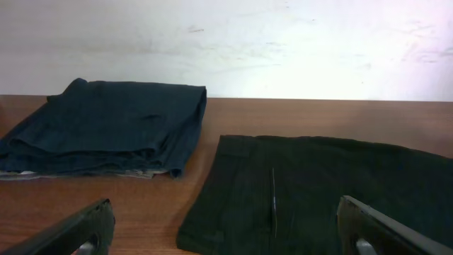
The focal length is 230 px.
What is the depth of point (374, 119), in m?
0.552
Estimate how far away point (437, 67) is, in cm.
61.2
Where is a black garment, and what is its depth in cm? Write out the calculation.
Position in the image: (112, 127)
Edges: (17, 125), (199, 129)
Size in pixels = sqrt((199 - 17)^2 + (129 - 125)^2) = 182 px
Actual size ≈ 30.6 cm
Distance = focal length * actual size / size in pixels = 230 * 30.6 / 182 = 38.7 cm
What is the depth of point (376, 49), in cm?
58.1
